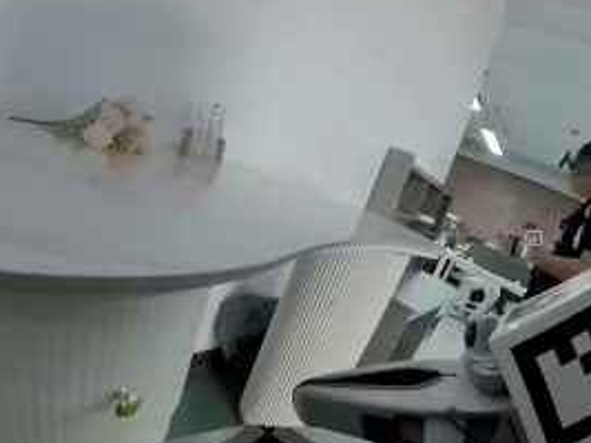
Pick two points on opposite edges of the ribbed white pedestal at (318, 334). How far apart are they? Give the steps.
Real span ≈ 27.2 cm
Edge pixels: (275, 313), (359, 355)
Span in pixels = sqrt((359 - 275)^2 + (355 - 313)^2) = 94 px
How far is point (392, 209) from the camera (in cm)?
149.8
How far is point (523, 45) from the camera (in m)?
2.241
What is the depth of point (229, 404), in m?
1.122
